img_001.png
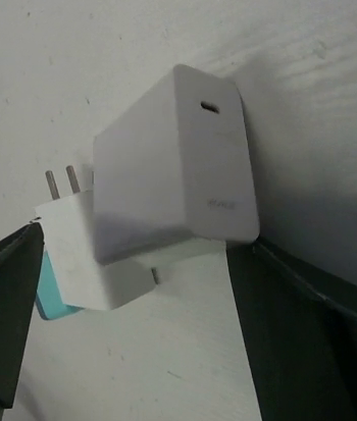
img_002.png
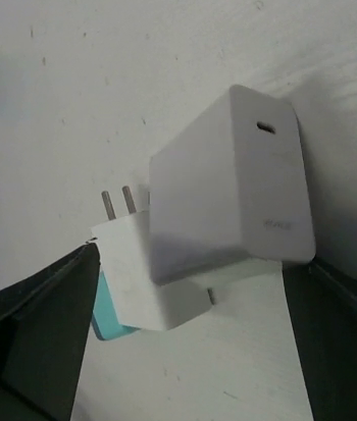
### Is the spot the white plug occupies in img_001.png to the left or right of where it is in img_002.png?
left

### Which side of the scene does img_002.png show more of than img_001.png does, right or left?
left

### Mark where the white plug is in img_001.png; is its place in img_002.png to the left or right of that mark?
right

